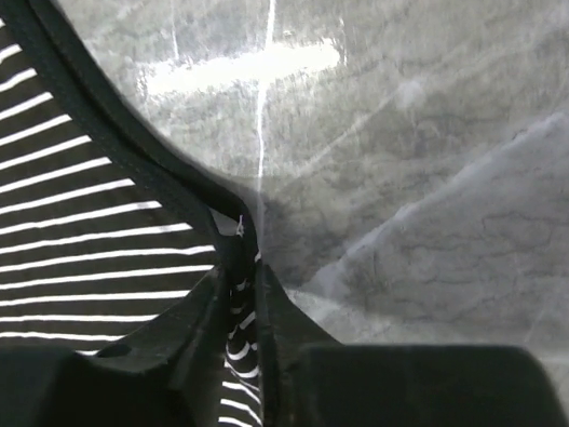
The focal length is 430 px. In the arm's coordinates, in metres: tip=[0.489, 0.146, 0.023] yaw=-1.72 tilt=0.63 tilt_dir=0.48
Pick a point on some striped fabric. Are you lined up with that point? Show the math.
Striped fabric: at (36, 240)
Where the gripper would land if lowered vertically: (241, 272)
Gap right in the image ≈ -0.104 m
Gap up in the image ≈ -0.007 m (measured parallel to the ground, though from here the point appears above the landing spot)
Image right, in the arm's axes = (cos(yaw), sin(yaw)) = (cos(-1.72), sin(-1.72)) = (-0.149, -0.989)
Image up, in the arm's axes = (-sin(yaw), cos(yaw)) = (0.989, -0.149)
Move = gap right × image right + gap up × image up = -0.104 × (-0.149, -0.989) + (-0.007) × (0.989, -0.149) = (0.009, 0.104) m
New position = tip + move = (0.489, 0.146) + (0.009, 0.104) = (0.498, 0.250) m
Length of the move = √(0.009² + 0.104²) = 0.104 m
Lined up (within 0.02 m)? 0.104 ≥ 0.02, so no
